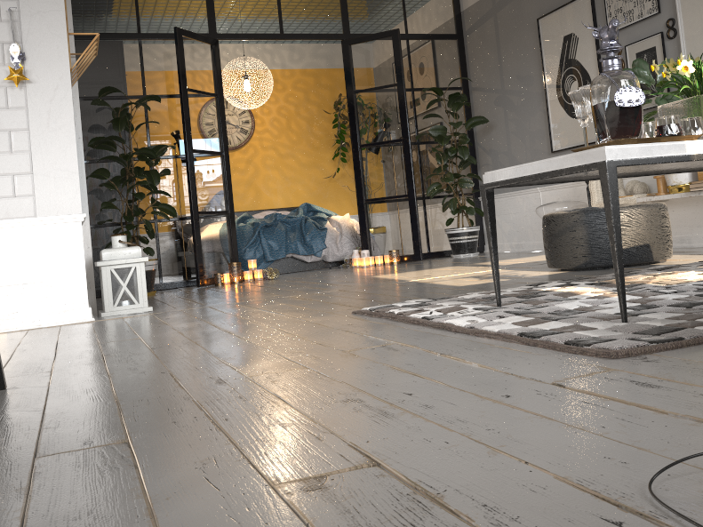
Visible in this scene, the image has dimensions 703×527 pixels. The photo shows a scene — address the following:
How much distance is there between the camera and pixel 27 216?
14.2 feet

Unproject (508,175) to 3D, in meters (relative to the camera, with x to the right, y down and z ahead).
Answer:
(0.54, -0.30, 2.64)

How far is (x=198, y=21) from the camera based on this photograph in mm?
7413

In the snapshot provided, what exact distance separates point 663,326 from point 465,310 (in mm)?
874

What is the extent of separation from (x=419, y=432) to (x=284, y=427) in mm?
275

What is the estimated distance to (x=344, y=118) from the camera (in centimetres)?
1025

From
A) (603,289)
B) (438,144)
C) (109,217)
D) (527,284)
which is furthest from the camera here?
(438,144)

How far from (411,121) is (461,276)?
11.7 ft

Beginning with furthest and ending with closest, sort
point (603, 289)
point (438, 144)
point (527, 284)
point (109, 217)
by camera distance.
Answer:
point (438, 144)
point (109, 217)
point (527, 284)
point (603, 289)

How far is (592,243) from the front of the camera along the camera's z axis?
14.0ft

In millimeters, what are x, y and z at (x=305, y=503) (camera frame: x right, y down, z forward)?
(-57, 301, 1023)

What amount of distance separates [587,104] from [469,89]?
6.04 meters

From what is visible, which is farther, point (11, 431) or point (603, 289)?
point (603, 289)

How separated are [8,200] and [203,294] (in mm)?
1894

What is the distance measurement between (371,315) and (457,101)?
16.5 feet

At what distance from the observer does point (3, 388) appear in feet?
7.42

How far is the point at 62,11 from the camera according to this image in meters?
4.39

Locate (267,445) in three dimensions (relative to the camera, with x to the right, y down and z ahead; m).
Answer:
(-0.14, 0.30, 1.34)

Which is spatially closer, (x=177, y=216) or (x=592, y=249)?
(x=592, y=249)

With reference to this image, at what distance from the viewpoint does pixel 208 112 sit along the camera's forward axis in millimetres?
7261

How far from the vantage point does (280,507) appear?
102cm

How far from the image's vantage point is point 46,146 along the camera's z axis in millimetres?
4366

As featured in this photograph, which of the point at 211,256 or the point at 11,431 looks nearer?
the point at 11,431
